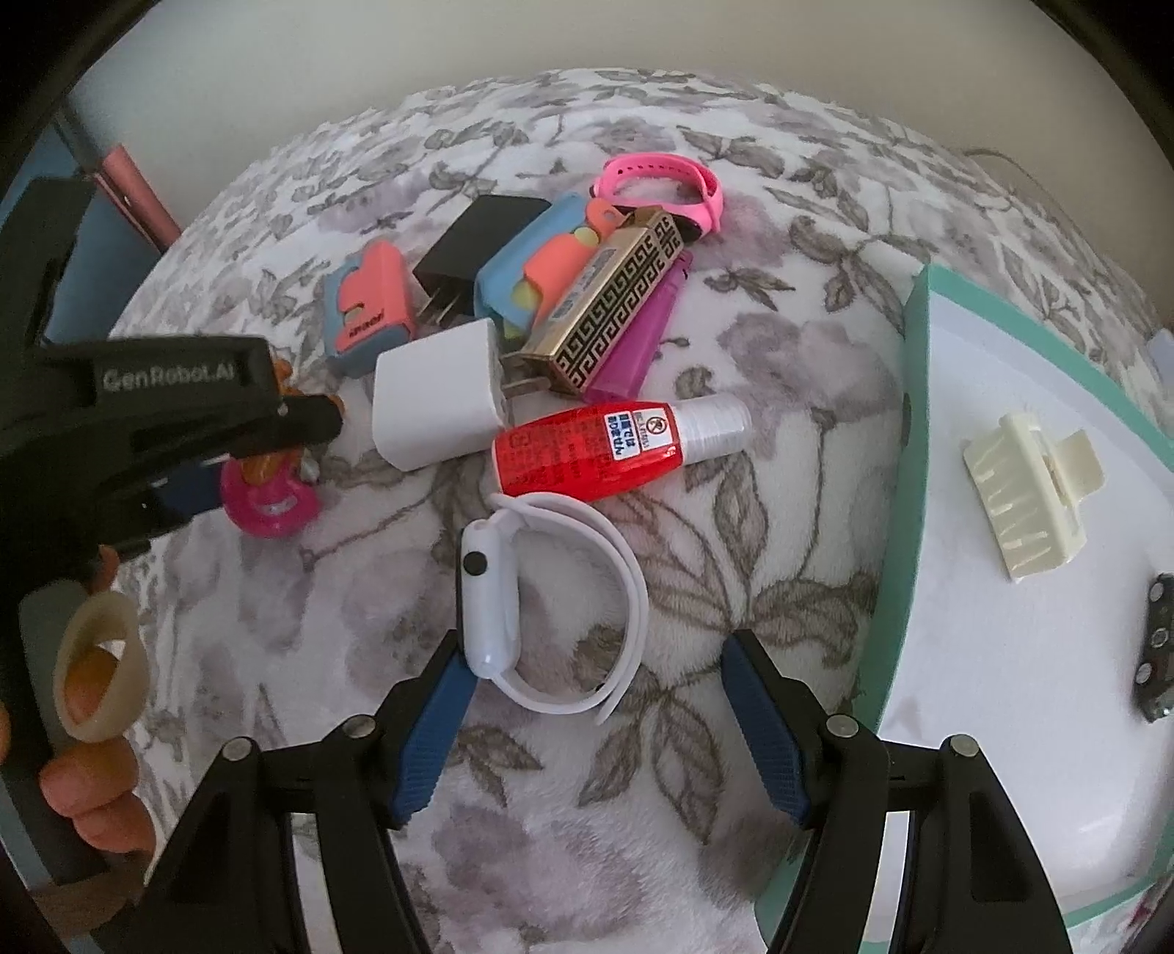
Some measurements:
Operator: Teleop here, how wide is the white smartwatch so I can set the jaws?
Robot: 4.9 cm
Operator: Find the depth of the white smartwatch.
Robot: 10.5 cm
